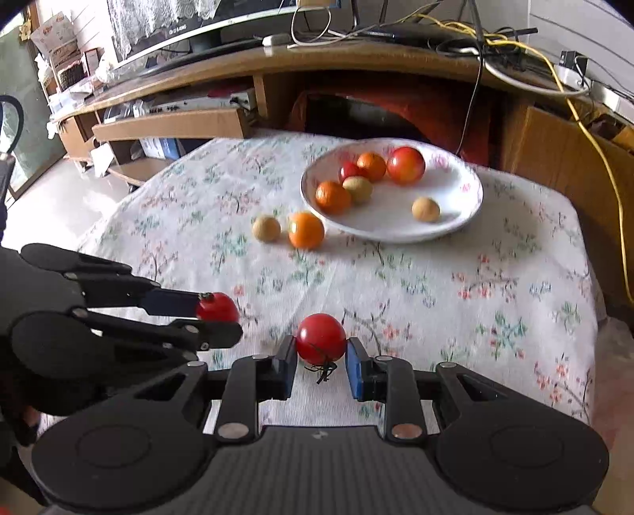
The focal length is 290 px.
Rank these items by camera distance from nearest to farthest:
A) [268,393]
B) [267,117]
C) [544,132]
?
[268,393] < [544,132] < [267,117]

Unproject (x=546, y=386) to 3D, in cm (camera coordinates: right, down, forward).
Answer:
(15.6, 7.7, 14.8)

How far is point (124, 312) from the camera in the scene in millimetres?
235

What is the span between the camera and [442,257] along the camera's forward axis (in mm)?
240

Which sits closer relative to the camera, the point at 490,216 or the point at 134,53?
the point at 490,216

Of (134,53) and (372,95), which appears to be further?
(134,53)

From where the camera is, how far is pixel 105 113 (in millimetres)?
628

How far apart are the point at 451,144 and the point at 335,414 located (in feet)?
1.401

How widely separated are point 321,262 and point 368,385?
0.549 ft

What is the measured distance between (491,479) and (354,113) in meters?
0.524

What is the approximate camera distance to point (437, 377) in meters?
0.085

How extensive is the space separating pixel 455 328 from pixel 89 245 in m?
0.411

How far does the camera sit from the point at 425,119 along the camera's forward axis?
388 mm

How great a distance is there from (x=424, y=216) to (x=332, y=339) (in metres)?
0.167

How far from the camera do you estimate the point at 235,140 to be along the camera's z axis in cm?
44.5

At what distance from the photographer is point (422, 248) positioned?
0.250 metres

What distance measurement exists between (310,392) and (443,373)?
117 millimetres

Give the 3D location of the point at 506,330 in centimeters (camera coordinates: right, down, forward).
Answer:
(13.9, 4.1, 18.5)

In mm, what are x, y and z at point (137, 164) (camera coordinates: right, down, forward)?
(-594, -360, 781)

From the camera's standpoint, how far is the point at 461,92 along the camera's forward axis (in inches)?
16.62

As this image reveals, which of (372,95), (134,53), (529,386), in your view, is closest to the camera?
(529,386)

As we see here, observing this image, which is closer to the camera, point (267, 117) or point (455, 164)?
point (455, 164)

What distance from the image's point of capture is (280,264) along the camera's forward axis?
25.8cm
